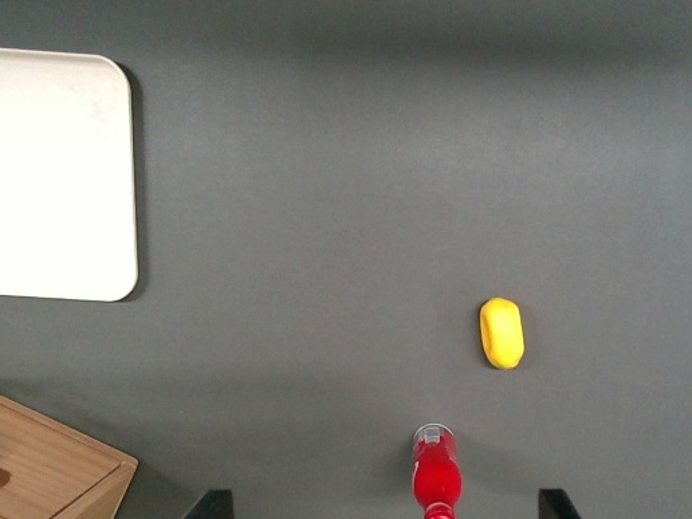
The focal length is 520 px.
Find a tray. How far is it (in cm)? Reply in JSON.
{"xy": [52, 176], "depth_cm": 57.8}
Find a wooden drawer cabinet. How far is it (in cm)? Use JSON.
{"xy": [38, 503], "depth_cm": 51.2}
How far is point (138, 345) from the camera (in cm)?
61.9
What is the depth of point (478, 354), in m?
0.627
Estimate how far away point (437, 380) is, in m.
0.632
